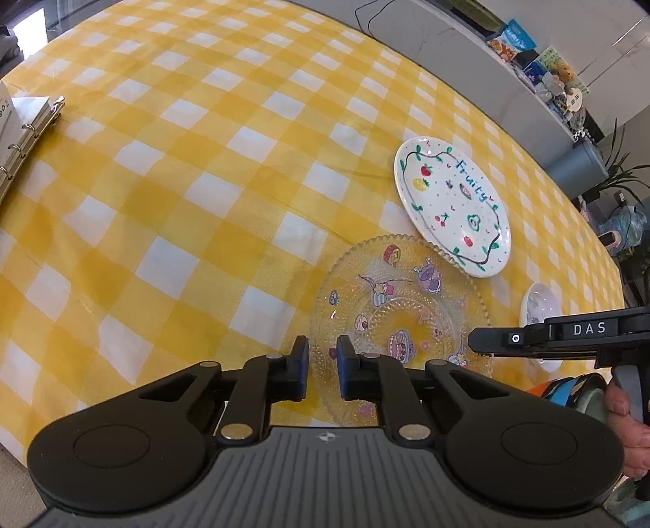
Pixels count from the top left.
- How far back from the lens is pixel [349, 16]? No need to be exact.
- 1.09 meters
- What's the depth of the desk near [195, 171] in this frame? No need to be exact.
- 0.18 meters
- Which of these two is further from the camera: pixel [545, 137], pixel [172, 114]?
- Pixel [545, 137]
